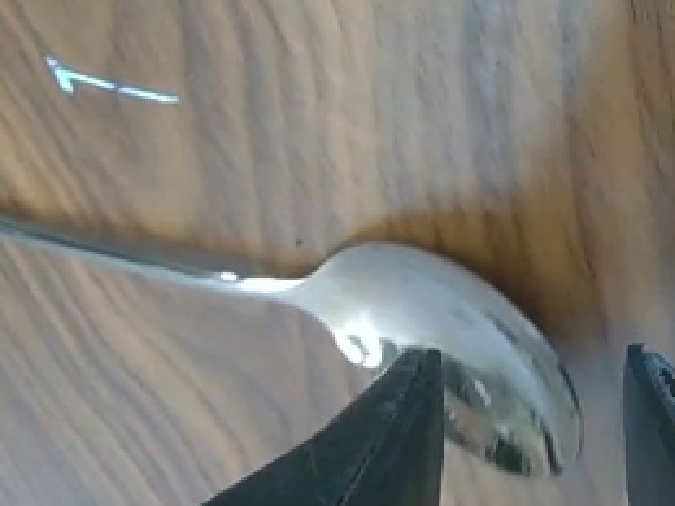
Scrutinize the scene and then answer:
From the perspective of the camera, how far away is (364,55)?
156mm

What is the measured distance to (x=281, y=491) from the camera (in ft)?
0.31

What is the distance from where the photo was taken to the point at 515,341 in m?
0.17

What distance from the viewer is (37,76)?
189 millimetres

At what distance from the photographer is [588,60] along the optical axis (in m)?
0.14

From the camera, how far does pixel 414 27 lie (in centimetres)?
15.0

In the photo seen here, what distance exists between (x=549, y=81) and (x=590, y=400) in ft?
0.20

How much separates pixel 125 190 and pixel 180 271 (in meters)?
0.02

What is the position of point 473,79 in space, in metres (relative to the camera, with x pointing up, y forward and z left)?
(0.026, 0.150, -0.020)

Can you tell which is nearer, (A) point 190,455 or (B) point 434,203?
(B) point 434,203

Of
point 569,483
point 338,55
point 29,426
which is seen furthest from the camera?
point 29,426

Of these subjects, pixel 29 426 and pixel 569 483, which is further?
pixel 29 426

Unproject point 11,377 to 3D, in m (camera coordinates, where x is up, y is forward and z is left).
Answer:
(-0.028, 0.247, 0.072)

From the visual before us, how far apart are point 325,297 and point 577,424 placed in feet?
0.16

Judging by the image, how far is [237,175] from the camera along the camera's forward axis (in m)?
0.18

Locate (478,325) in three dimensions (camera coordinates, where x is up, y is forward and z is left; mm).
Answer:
(-12, 166, -23)

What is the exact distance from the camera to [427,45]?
15.0 centimetres

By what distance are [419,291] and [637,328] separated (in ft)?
0.12

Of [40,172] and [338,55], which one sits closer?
[338,55]

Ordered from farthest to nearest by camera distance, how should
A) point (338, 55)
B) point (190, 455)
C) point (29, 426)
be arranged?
point (29, 426)
point (190, 455)
point (338, 55)

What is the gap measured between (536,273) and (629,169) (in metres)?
0.03

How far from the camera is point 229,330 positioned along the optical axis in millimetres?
206

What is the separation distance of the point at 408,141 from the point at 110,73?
54mm
